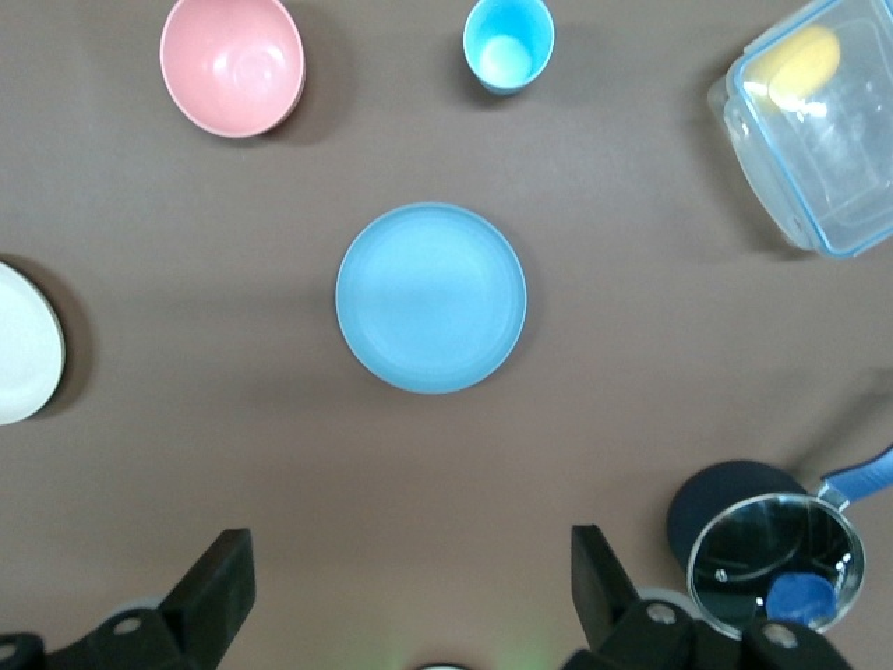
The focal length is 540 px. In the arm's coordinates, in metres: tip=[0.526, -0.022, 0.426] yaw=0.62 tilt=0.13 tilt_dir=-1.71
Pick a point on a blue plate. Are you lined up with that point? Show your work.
Blue plate: pixel (431, 298)
Spot straight below the gripper: (470, 310)
Error right in the image: about -0.042 m
Error up in the image: about 0.014 m
Image right, in the arm's axes = (cos(yaw), sin(yaw)) = (cos(0.62), sin(0.62)) = (0.814, 0.581)
Image up, in the arm's axes = (-sin(yaw), cos(yaw)) = (-0.581, 0.814)
Move = error right * image right + error up * image up = -0.042 * (0.814, 0.581) + 0.014 * (-0.581, 0.814) = (-0.042, -0.013) m
Goal = tip + move = (0.526, -0.022) + (-0.042, -0.013) = (0.484, -0.035) m
Distance to move = sqrt((-0.042)^2 + (-0.013)^2) = 0.044 m
Lined up (within 0.02 m)? 0.044 >= 0.02, so no
